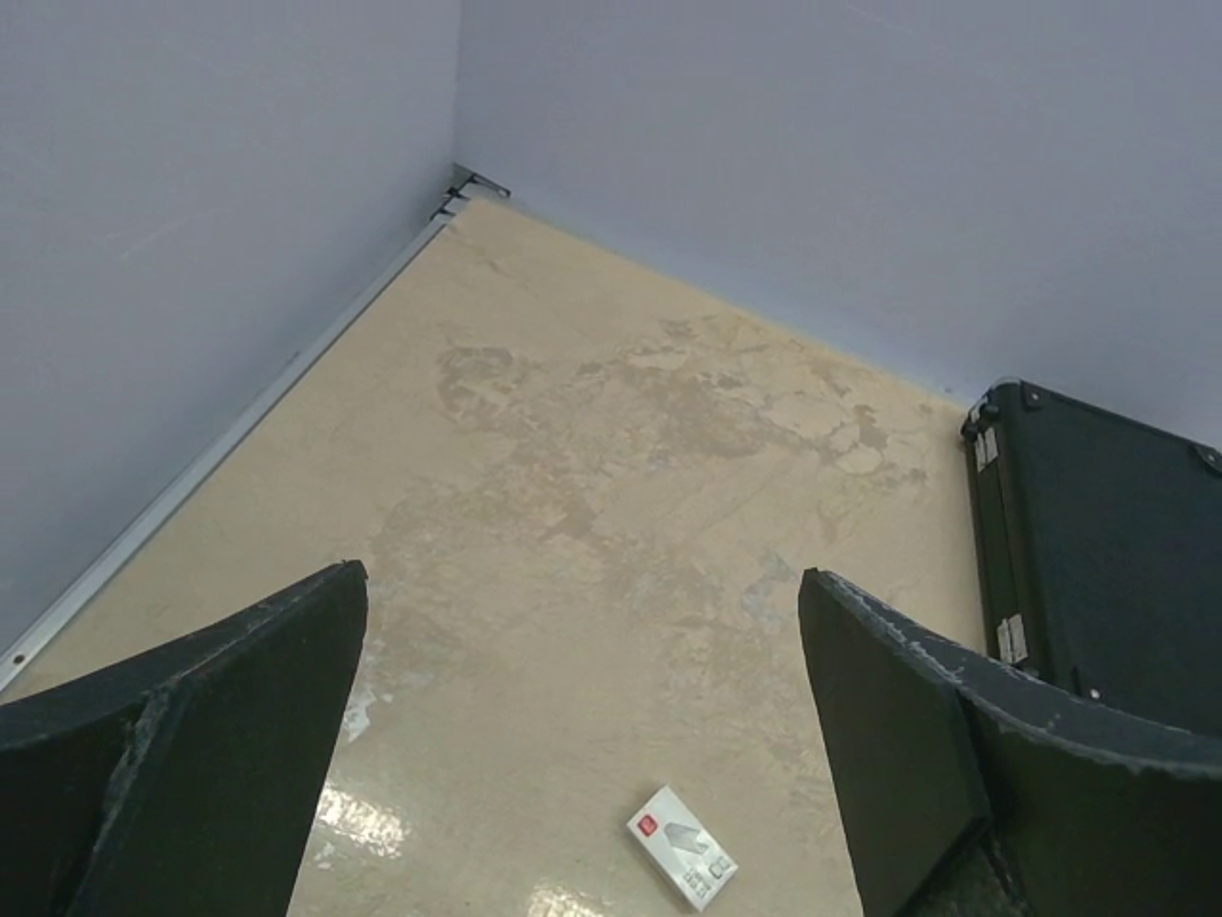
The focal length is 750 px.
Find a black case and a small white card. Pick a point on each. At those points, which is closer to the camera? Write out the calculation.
Black case: at (1096, 507), depth ≈ 53.0 cm
Small white card: at (673, 835), depth ≈ 37.5 cm
Depths: 37.5 < 53.0
Answer: small white card
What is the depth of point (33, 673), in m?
0.365
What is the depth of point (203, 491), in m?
0.442
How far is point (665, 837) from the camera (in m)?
0.374
